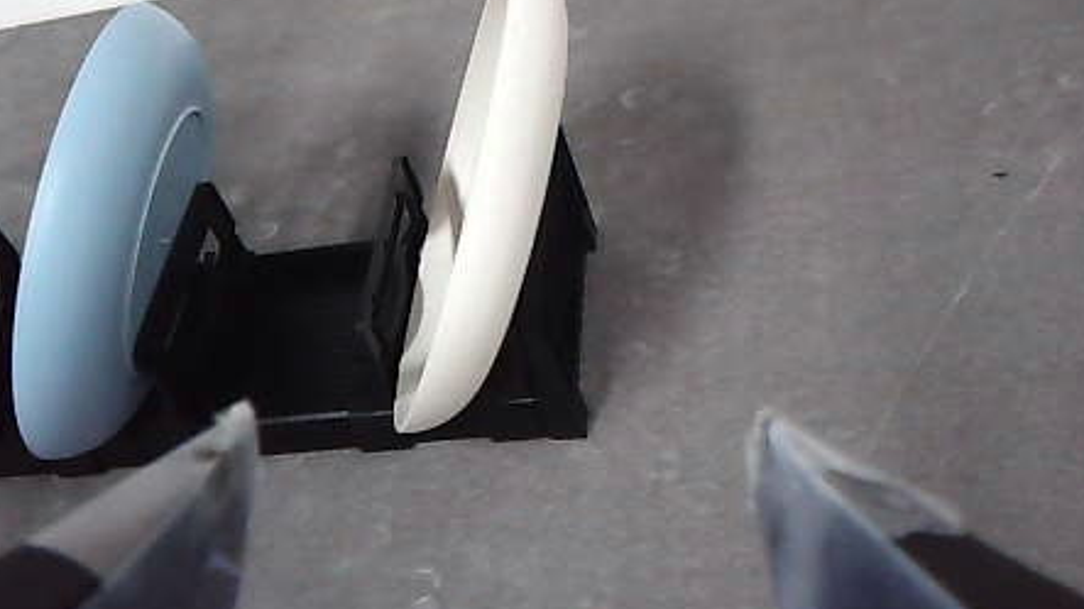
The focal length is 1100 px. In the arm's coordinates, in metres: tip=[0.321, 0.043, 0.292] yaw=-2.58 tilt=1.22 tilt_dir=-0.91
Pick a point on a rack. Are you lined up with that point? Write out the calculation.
Rack: pixel (223, 343)
Going straight down, the gripper lands: below the image
Offset right in the image ≈ -0.206 m
Offset up in the image ≈ 0.284 m
Image right, in the arm's axes = (cos(yaw), sin(yaw)) = (cos(-2.58), sin(-2.58)) = (-0.846, -0.533)
Image up, in the arm's axes = (-sin(yaw), cos(yaw)) = (0.533, -0.846)
Move = offset right · image right + offset up · image up = -0.206 · (-0.846, -0.533) + 0.284 · (0.533, -0.846) = (0.326, -0.130) m
New position = tip + move = (0.321, 0.043) + (0.326, -0.130) = (0.647, -0.087) m
Length of the move = √(0.326² + (-0.130)²) = 0.351 m
Lined up (within 0.02 m)? 0.351 ≥ 0.02, so no
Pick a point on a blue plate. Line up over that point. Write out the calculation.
Blue plate: pixel (111, 223)
Going straight down, the gripper lands: below the image
Offset right in the image ≈ -0.180 m
Offset up in the image ≈ 0.219 m
Image right, in the arm's axes = (cos(yaw), sin(yaw)) = (cos(-2.58), sin(-2.58)) = (-0.846, -0.533)
Image up, in the arm's axes = (-sin(yaw), cos(yaw)) = (0.533, -0.846)
Move = offset right · image right + offset up · image up = -0.180 · (-0.846, -0.533) + 0.219 · (0.533, -0.846) = (0.269, -0.089) m
New position = tip + move = (0.321, 0.043) + (0.269, -0.089) = (0.590, -0.046) m
Length of the move = √(0.269² + (-0.089)²) = 0.283 m
Already lined up (within 0.02 m)? 0.283 ≥ 0.02, so no
